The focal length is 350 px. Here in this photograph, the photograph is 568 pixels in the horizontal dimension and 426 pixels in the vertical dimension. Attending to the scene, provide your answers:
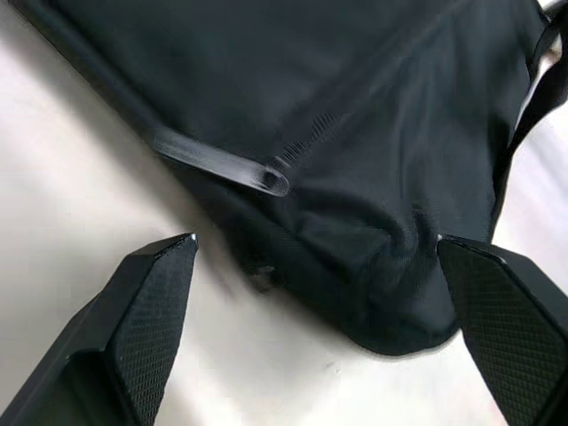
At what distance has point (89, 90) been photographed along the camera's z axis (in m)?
0.107

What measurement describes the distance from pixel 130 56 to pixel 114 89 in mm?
11

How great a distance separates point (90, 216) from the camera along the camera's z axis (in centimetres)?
10.0

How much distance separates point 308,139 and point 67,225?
0.078 metres

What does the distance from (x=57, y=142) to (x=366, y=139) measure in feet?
0.342

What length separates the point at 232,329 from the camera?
4.59 inches

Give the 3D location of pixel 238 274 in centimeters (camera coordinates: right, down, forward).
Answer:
(-1.5, 2.1, 11.5)

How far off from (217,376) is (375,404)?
69 millimetres

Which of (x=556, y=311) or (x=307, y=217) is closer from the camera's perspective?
(x=556, y=311)

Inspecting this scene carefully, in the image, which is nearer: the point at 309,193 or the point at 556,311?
the point at 556,311

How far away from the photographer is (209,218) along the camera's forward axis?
108mm

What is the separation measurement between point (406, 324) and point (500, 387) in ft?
0.188

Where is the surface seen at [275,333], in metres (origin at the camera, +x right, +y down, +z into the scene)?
(-0.003, 0.044, 0.124)

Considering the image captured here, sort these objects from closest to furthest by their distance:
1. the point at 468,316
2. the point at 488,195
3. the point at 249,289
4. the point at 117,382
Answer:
the point at 117,382 < the point at 468,316 < the point at 249,289 < the point at 488,195

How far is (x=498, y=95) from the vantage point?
0.713 feet

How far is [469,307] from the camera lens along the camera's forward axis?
0.084 m

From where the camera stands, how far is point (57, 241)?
0.311 feet

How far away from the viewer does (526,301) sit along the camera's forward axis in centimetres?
6.6

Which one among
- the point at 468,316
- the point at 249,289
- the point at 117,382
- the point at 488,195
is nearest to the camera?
the point at 117,382

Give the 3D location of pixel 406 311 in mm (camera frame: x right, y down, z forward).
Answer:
(45, 37, 127)

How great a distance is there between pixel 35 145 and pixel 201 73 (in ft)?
0.172

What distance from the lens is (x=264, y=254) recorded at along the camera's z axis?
11.0 cm

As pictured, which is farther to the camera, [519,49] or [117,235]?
[519,49]
